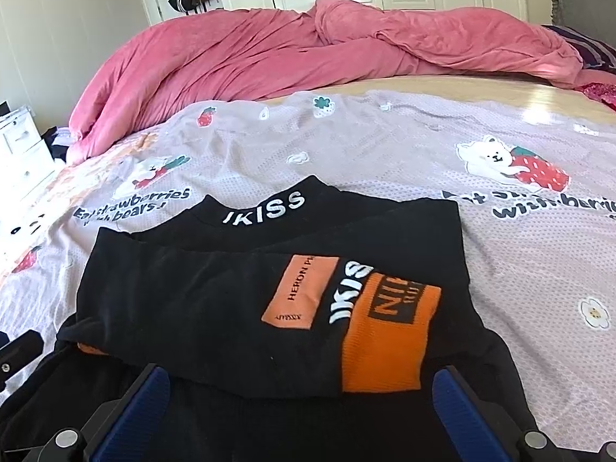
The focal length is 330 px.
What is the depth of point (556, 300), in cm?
20.4
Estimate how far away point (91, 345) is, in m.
0.238
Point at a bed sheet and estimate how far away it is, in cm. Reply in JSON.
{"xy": [574, 273], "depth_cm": 21.5}
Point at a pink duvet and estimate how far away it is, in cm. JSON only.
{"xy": [276, 53], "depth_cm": 86.4}
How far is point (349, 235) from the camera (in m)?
0.293
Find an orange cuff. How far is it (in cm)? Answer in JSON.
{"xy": [385, 339], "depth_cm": 19.7}
